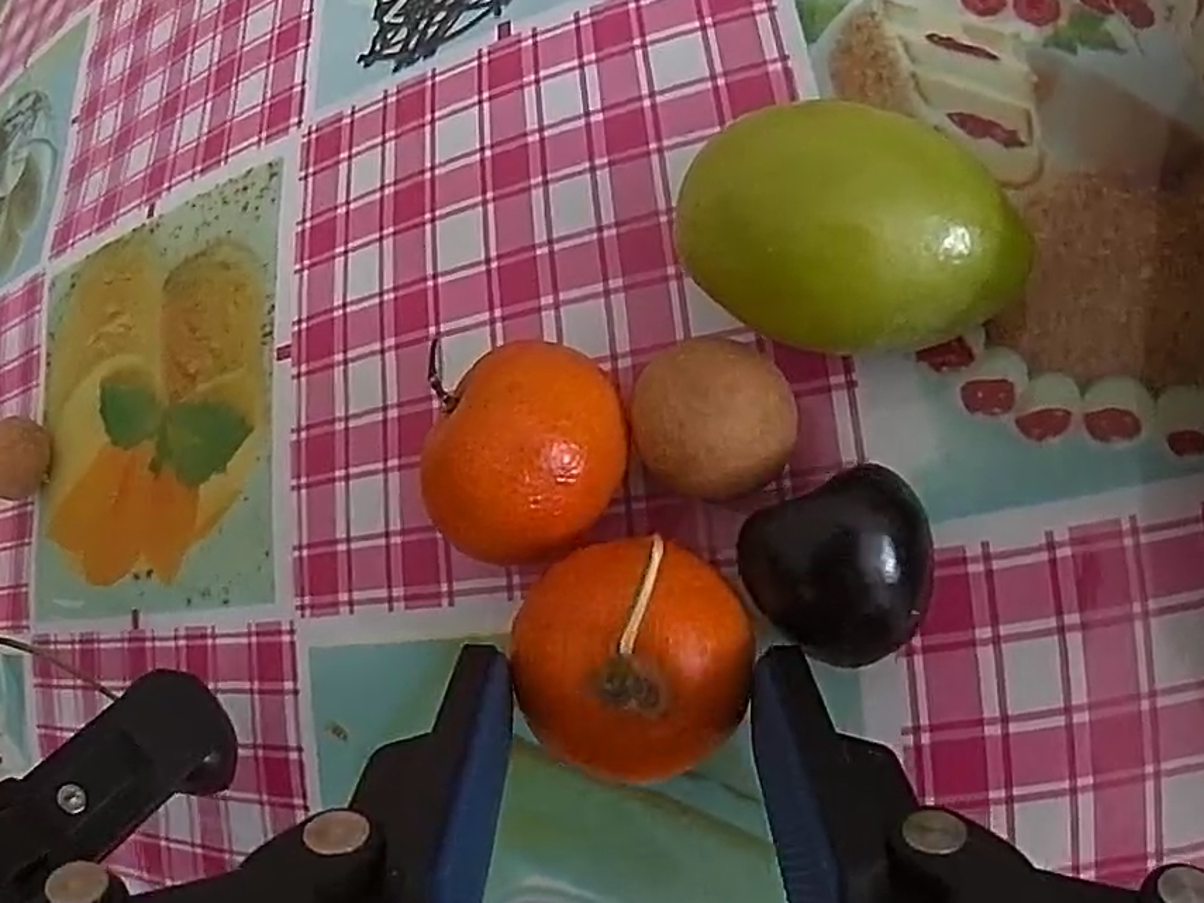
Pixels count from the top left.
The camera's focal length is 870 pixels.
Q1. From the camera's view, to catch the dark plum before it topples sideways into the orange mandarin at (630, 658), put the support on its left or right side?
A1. Left.

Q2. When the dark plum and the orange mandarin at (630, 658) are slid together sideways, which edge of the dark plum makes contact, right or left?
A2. Left.

